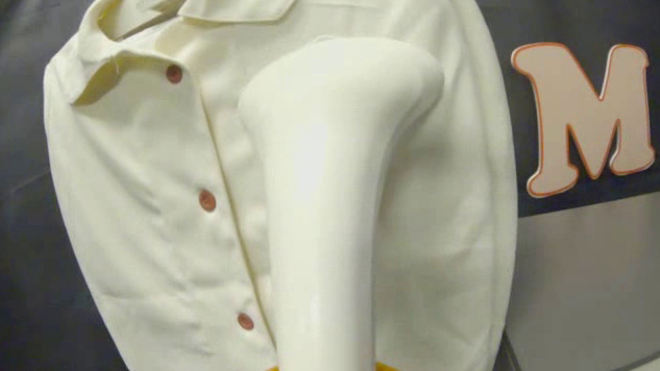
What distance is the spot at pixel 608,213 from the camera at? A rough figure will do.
approximately 37 centimetres
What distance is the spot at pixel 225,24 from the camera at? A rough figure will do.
approximately 19 centimetres
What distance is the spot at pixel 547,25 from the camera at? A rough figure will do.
approximately 41 centimetres
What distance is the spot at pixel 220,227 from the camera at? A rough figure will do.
approximately 21 centimetres
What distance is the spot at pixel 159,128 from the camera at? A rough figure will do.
approximately 21 centimetres
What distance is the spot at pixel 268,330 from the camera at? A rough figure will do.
approximately 21 centimetres
